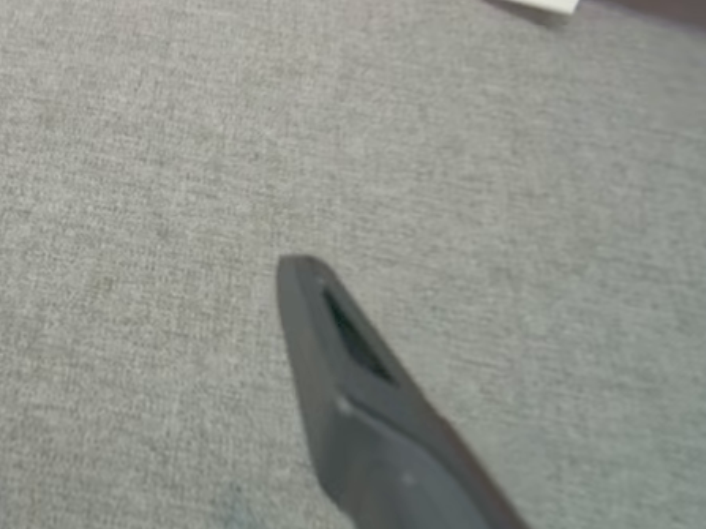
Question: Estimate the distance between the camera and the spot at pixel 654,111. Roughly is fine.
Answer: Approximately 9 inches.

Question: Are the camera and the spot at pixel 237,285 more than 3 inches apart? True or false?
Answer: True.

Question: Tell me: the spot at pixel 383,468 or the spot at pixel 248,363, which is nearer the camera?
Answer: The spot at pixel 383,468.

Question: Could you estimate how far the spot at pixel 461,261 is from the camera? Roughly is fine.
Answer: Approximately 7 inches.

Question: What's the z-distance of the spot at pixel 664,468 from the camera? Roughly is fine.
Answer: Approximately 7 inches.

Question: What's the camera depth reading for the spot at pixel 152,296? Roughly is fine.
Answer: Approximately 6 inches.

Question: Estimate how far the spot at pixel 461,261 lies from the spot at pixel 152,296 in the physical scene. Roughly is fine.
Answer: Approximately 3 inches.

